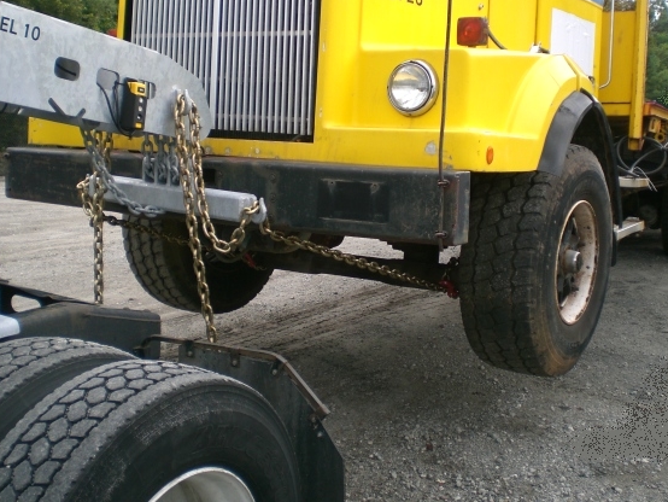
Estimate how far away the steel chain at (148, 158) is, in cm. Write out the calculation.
Edges: (148, 134), (148, 181)
Real span ≈ 18.5 cm
Apparent span = 181 - 134 = 47 px
Focal length ≈ 820 px
Depth = focal length · real span / apparent span = 820 · 18.5 / 47 = 322.8 cm
